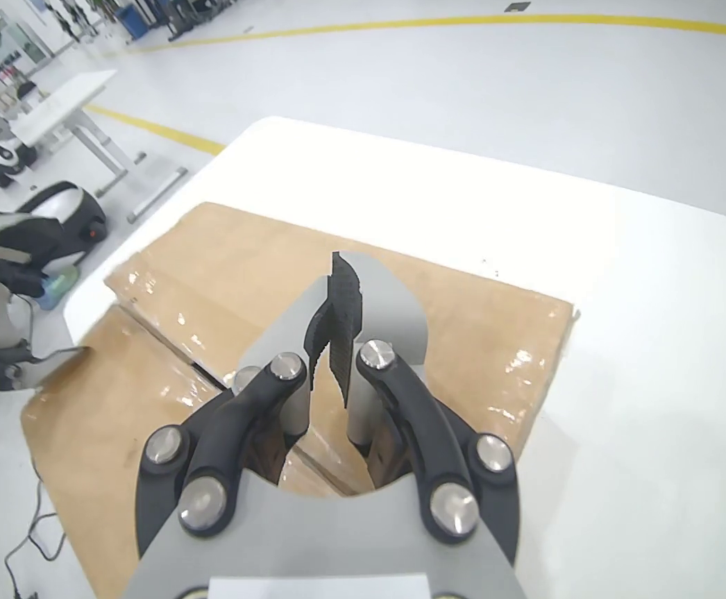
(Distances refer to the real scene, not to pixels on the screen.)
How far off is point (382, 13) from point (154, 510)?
302.4cm

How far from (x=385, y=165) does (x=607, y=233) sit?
0.297 m

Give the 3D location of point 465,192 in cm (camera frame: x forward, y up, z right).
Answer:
(42.0, 13.3, 12.6)

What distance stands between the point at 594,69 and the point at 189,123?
250.8 cm

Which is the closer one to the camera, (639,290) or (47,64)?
(639,290)

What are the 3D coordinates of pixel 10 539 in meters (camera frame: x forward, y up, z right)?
(1.021, -0.867, -1.248)

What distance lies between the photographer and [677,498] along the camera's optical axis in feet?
0.759

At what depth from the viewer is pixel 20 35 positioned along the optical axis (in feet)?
13.336

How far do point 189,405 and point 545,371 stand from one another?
0.183m

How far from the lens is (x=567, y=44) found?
4.808ft

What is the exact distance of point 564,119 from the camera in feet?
4.130

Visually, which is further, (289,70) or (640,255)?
(289,70)

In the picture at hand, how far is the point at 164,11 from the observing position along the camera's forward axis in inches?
150.36

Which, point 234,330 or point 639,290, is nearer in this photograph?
point 234,330

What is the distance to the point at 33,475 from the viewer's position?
1137mm

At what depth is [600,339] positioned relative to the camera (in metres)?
0.295

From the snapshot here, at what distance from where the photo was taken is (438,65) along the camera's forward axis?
66.56 inches

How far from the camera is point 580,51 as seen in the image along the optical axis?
55.85 inches

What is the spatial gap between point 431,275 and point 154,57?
213.43 inches

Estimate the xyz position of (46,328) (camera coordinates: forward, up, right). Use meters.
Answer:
(1.560, -0.160, -1.644)

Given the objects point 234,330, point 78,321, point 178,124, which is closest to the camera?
point 234,330

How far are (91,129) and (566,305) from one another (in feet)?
7.282

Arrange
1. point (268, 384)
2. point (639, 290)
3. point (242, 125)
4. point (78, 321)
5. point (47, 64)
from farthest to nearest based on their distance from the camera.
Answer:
point (47, 64) > point (242, 125) > point (78, 321) > point (639, 290) > point (268, 384)
